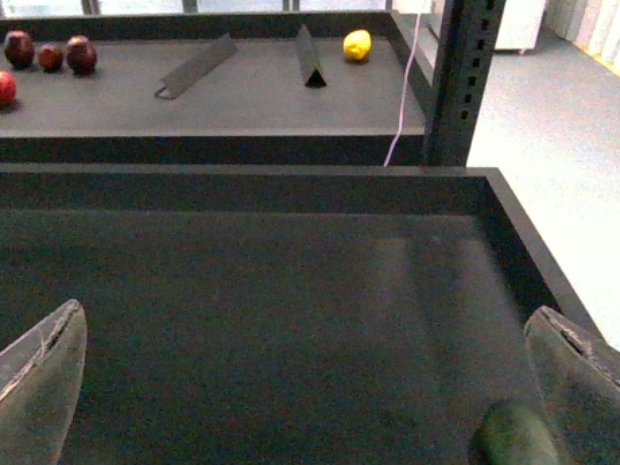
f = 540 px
Depth-wise, along the approach, the green oval fruit near 524,457 lies in front of the fingers by 20 centimeters.
Measured against the claw, the green oval fruit near 524,457 lies right.
Going by the hand-eye camera, the hand must shift toward the green oval fruit near 524,457 down.
